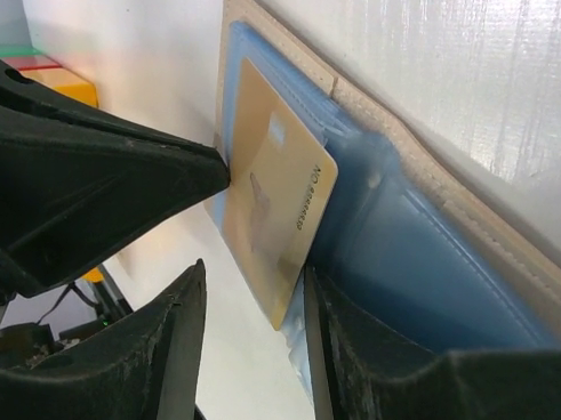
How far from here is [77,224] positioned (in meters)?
0.167

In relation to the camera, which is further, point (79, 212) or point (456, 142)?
point (79, 212)

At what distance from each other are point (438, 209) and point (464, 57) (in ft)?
0.104

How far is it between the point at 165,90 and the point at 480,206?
7.05 inches

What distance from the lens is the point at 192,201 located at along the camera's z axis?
0.571ft

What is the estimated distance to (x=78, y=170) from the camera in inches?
6.03

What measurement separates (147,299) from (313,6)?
306mm

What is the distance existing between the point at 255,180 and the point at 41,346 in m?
0.416

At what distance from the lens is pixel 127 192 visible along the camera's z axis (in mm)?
164

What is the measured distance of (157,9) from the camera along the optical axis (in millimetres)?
213

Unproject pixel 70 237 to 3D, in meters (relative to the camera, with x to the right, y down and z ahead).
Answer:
(-0.080, 0.011, 0.169)

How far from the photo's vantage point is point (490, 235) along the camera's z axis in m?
0.095

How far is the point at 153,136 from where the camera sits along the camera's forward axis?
0.164 m

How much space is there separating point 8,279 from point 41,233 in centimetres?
2.0

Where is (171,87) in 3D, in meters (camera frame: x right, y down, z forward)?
(-0.053, -0.060, 0.220)

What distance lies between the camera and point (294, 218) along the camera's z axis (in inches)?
5.36

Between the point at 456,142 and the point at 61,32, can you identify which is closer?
the point at 456,142

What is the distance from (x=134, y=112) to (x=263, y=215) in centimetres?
16.5

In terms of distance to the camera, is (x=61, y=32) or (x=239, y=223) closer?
(x=239, y=223)

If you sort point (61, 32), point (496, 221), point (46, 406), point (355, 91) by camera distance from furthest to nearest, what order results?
point (61, 32) → point (355, 91) → point (496, 221) → point (46, 406)

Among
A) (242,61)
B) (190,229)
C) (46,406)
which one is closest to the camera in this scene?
(46,406)

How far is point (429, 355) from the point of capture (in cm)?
7.8

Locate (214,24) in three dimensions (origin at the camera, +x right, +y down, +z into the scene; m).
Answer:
(-0.025, -0.071, 0.171)
